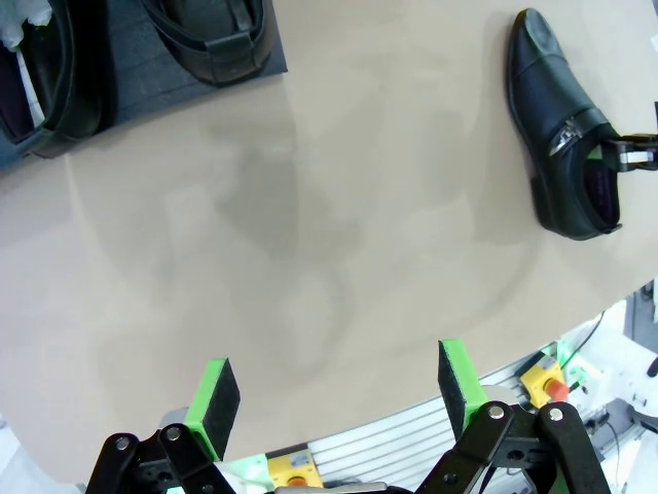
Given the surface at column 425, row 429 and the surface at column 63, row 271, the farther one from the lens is the surface at column 425, row 429.
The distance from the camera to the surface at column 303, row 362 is 0.387 meters.
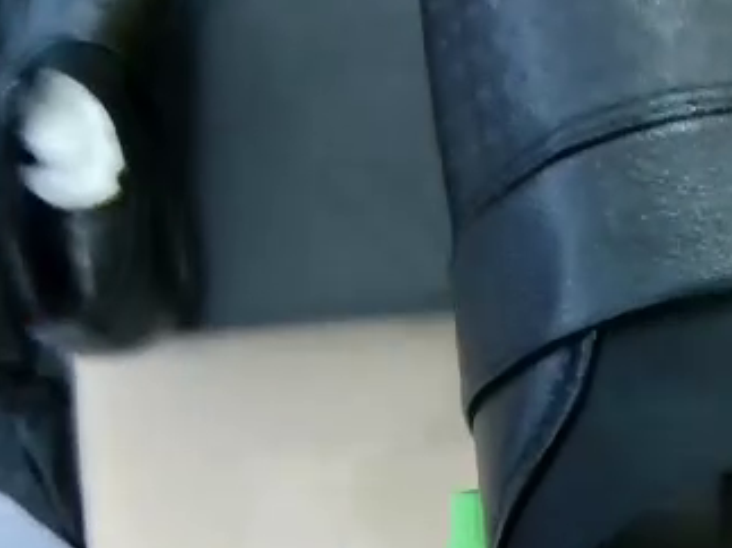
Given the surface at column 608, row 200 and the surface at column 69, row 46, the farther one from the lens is the surface at column 69, row 46.
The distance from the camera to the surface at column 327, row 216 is 0.392 meters.
